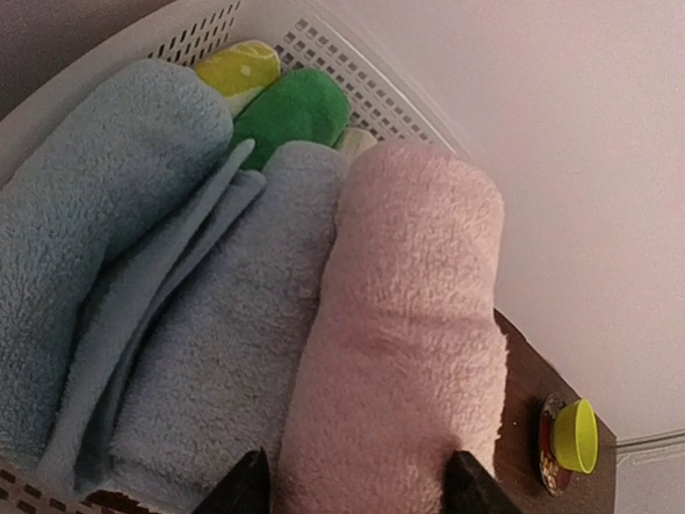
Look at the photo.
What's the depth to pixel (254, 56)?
23.5 cm

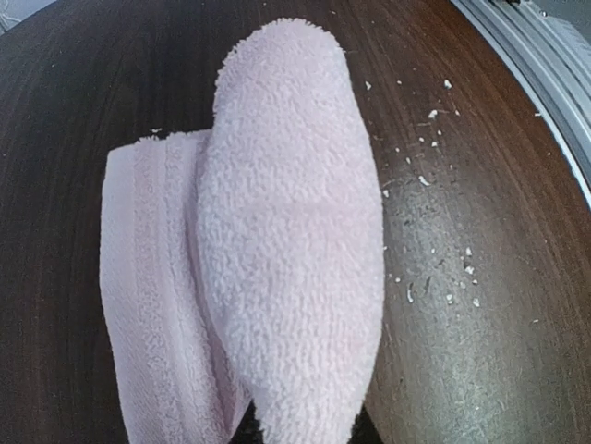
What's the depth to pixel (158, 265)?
11.5 cm

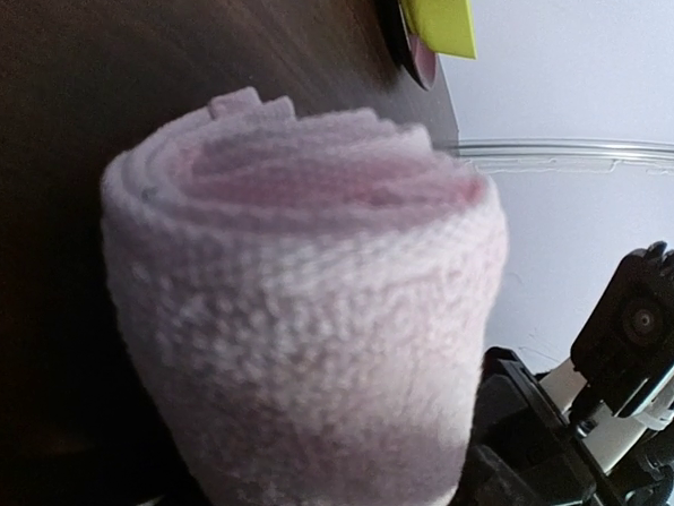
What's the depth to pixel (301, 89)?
13.3 cm

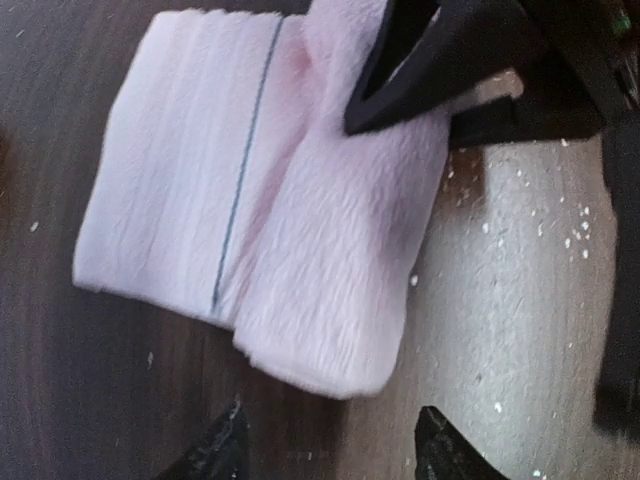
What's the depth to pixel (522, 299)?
13.7 cm

